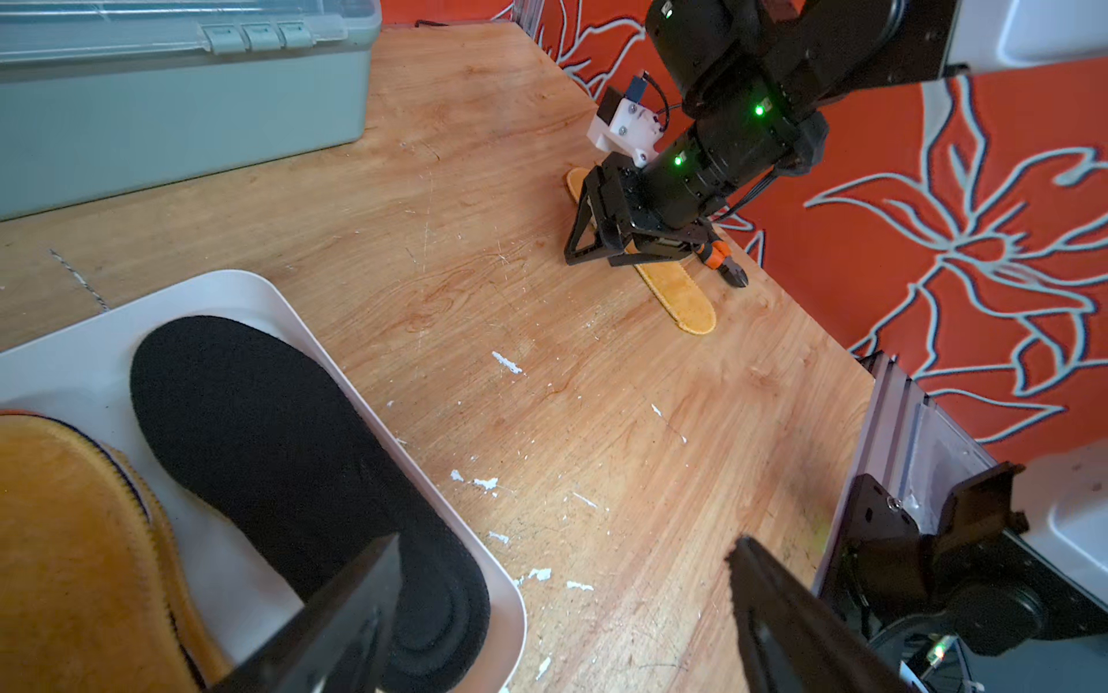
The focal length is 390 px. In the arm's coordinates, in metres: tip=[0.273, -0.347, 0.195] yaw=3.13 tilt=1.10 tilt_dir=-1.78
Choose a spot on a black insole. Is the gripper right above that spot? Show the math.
Black insole: pixel (255, 431)
Where the gripper would land: (463, 588)
Offset right in the image ≈ -0.118 m
Offset up in the image ≈ 0.065 m
Image right, in the arm's axes = (cos(yaw), sin(yaw)) = (cos(3.13), sin(3.13)) = (-1.000, 0.012)
Image up, in the arm's axes = (-sin(yaw), cos(yaw)) = (-0.012, -1.000)
Move = offset right · image right + offset up · image up = -0.118 · (-1.000, 0.012) + 0.065 · (-0.012, -1.000) = (0.117, -0.066) m
Target = tip + move = (0.273, -0.347) + (0.117, -0.066) = (0.390, -0.413) m
Length of the move = √(0.117² + (-0.066)²) = 0.134 m
Lined up (within 0.02 m)? 0.134 ≥ 0.02, so no
